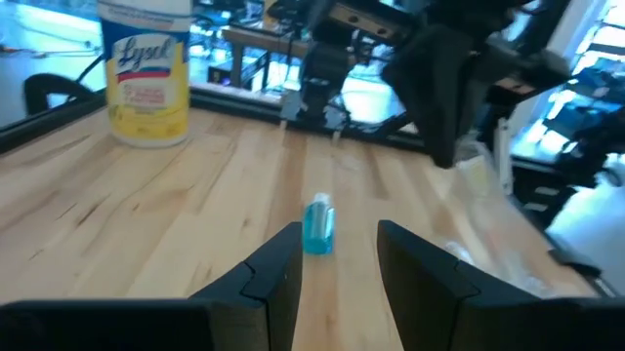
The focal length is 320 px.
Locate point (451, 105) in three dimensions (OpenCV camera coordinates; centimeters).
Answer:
(8.4, -4.4, 19.2)

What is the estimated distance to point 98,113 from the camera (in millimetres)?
507

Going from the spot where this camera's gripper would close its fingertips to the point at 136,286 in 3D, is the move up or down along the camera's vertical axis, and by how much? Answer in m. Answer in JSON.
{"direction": "down", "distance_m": 0.069}

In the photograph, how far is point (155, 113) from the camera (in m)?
0.424

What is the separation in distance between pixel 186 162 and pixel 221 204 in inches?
4.25

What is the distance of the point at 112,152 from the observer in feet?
1.372

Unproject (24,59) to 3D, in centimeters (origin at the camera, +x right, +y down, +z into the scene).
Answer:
(-282.0, -115.4, 304.8)

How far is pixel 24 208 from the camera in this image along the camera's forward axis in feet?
0.992

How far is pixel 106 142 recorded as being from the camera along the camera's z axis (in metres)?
0.437

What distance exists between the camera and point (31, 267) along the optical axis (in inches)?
9.84

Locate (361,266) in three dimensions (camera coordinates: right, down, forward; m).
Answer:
(0.049, 0.092, 0.330)

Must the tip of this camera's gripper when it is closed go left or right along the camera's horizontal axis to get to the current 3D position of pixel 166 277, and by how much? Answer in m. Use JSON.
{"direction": "left", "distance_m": 0.137}

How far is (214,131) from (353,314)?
0.394 metres

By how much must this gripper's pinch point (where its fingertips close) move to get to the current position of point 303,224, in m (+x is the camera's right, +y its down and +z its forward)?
(-0.023, 0.033, 0.248)

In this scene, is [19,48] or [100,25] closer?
[100,25]

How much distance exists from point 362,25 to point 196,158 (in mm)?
329

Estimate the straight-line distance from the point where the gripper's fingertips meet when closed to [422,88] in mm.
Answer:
139

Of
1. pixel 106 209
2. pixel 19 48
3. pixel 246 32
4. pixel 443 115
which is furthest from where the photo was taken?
pixel 19 48

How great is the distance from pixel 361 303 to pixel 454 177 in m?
0.388

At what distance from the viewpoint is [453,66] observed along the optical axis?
0.626 ft

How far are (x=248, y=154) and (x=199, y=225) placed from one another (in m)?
0.184

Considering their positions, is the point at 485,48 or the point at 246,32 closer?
the point at 485,48

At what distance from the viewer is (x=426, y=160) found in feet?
2.075

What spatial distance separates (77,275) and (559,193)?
0.838 metres

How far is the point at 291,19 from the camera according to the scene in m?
1.761

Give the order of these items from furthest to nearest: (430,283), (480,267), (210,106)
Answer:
1. (210,106)
2. (480,267)
3. (430,283)

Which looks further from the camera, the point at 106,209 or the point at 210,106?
the point at 210,106
